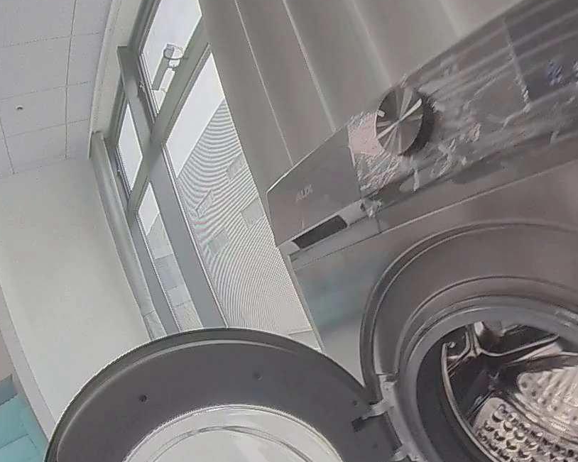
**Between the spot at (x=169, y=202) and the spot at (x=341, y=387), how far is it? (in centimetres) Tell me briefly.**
Looks like 260 cm.

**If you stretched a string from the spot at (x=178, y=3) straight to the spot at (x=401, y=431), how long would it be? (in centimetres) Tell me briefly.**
That's roughly 248 cm.

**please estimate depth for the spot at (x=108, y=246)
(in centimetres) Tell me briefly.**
Looks like 383 cm.

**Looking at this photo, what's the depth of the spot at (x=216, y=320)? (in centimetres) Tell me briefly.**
I'd say 269 cm.

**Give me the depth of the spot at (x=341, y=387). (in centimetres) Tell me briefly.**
Maybe 42 cm.

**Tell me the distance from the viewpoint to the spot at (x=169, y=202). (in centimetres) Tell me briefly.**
Approximately 281 cm.

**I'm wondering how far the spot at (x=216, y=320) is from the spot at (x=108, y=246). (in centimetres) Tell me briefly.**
Looks like 183 cm.

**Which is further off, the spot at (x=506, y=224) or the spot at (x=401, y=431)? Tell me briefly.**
Probably the spot at (x=401, y=431).

